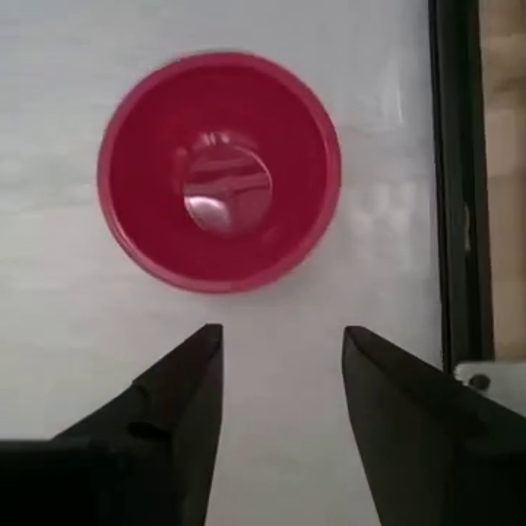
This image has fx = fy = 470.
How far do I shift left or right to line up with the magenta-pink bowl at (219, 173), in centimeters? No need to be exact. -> 2 cm to the left
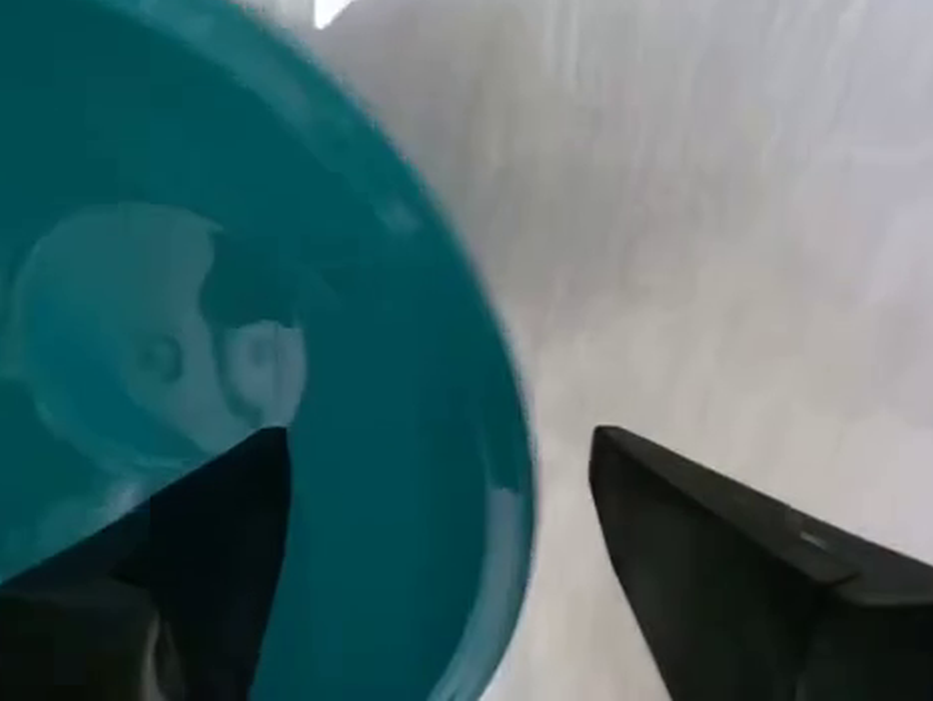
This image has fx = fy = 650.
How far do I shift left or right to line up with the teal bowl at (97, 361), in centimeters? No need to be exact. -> 8 cm to the left
